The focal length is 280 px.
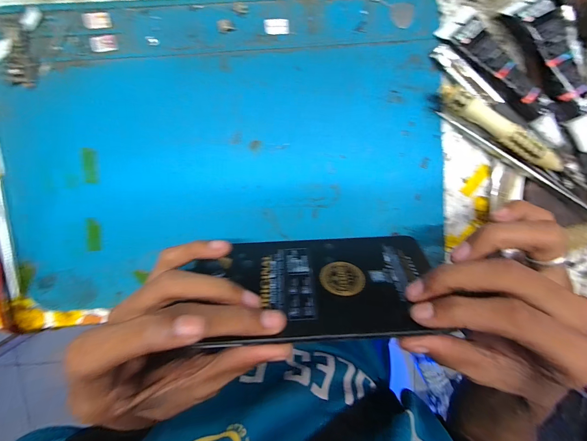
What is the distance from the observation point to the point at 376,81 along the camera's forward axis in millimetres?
186

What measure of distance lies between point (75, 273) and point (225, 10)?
0.665ft

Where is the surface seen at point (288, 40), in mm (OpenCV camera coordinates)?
(-3, -118, 182)

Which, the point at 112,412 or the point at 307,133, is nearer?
the point at 112,412

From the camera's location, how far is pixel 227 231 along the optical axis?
0.19 m

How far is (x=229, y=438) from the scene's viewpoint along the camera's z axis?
7.97 inches

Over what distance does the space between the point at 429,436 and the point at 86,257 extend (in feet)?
1.05

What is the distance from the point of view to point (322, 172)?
0.19m

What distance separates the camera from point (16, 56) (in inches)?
6.82

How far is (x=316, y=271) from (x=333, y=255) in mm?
19

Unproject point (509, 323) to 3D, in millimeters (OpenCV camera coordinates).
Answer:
(95, 45, 121)

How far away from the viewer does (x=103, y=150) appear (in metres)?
0.19

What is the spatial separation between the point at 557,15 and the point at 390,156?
13.1cm

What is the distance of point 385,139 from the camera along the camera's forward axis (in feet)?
0.63

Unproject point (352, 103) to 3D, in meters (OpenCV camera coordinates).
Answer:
(0.040, -0.079, 0.188)

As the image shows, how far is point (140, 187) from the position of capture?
19.1 centimetres

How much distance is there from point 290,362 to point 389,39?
0.30 meters

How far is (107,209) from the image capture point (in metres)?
0.19

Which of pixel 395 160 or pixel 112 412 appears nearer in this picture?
pixel 112 412

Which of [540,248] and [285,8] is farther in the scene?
[285,8]

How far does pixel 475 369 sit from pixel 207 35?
0.841ft
